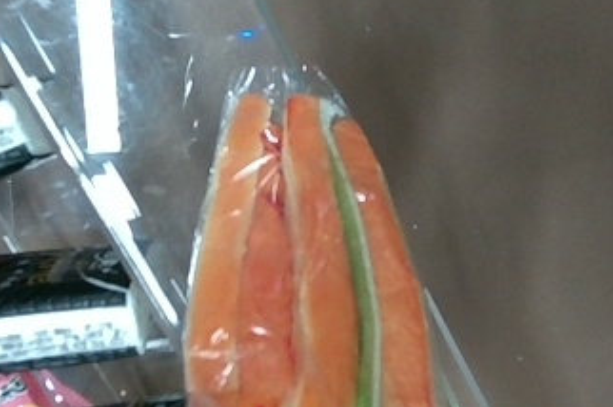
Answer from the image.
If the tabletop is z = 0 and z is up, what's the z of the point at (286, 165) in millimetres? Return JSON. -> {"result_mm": 185}
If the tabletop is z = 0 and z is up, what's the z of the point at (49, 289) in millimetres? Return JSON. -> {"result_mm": 135}
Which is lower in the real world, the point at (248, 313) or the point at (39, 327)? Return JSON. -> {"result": "point at (39, 327)"}
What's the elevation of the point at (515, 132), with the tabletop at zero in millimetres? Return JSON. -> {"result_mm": 0}
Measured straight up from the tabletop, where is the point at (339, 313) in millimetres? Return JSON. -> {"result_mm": 235}
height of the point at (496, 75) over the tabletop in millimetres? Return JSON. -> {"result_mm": 0}
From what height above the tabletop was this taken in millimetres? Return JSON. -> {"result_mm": 379}
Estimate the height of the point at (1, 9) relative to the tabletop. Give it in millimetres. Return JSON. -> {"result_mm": 112}
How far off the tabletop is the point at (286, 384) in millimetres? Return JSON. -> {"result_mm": 245}
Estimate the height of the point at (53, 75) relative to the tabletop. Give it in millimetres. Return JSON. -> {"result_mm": 119}
